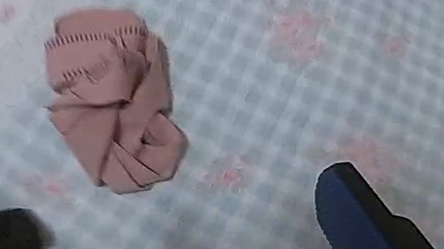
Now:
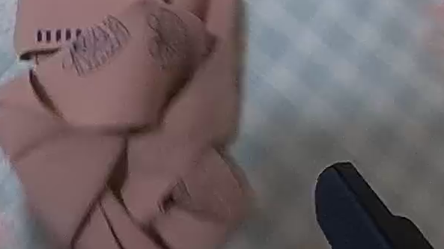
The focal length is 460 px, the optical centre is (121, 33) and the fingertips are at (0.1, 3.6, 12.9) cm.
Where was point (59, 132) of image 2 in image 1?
[85, 115]
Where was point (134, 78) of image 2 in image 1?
[117, 80]
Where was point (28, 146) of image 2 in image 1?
[71, 127]
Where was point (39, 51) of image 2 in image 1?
[65, 84]
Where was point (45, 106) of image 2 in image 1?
[78, 99]
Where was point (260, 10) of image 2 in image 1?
[173, 45]
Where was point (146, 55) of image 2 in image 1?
[120, 70]
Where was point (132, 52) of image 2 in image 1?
[114, 70]
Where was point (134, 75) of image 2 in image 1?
[117, 79]
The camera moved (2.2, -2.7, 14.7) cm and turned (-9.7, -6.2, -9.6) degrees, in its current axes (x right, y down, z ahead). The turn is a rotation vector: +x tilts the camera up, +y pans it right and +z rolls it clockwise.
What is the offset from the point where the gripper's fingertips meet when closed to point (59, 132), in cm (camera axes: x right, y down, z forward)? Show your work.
Same point in image 1: (85, 115)
Lens distortion: small
With the camera's turn undone = (85, 115) rotated by (9.7, 6.2, 9.6) degrees = (128, 34)
Disparity in y = 34 − 132 = -98 px
Pixels from centre = 34 − 33 = 1 px
Depth = (focal length × move down − pixels from centre × move ahead) / disparity = (460 × (-2.7) − 1 × 14.7) / (-98) = (-1242 − 14.7) / (-98) = -1256.7 / (-98) = 12.8 cm
Right of the camera = (x − centre x) × depth / focal length = (59 − 121) × 12.8 / 460 = -1.7 cm
Down from the camera = (y − centre y) × depth / focal length = (132 − 33) × 12.8 / 460 = 2.8 cm
From the fingertips = (right, down, depth) − fingertips = (-1.7, 2.8, 12.8) − (0.1, 3.6, 12.9) = (-1.8, -0.8, -0.1) cm
Is that point where the fingertips would close? yes
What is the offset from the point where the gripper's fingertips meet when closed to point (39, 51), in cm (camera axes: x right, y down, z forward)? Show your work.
Same point in image 1: (65, 84)
Lens distortion: small
With the camera's turn undone = (65, 84) rotated by (9.7, 6.2, 9.6) degrees = (114, 0)
Disparity in x = 114 − 39 = 75 px
Pixels from centre = 114 − 121 = -7 px
Depth = (focal length × move right − pixels from centre × move ahead) / disparity = (460 × 2.2 − (-7) × 14.7) / 75 = (1012 − (-102.9)) / 75 = 1114.9 / 75 = 14.9 cm
Right of the camera = (x − centre x) × depth / focal length = (39 − 121) × 14.9 / 460 = -2.7 cm
Down from the camera = (y − centre y) × depth / focal length = (51 − 33) × 14.9 / 460 = 0.6 cm
From the fingertips = (right, down, depth) − fingertips = (-2.7, 0.6, 14.9) − (0.1, 3.6, 12.9) = (-2.8, -3.0, 2.0) cm
Is that point where the fingertips would close? no
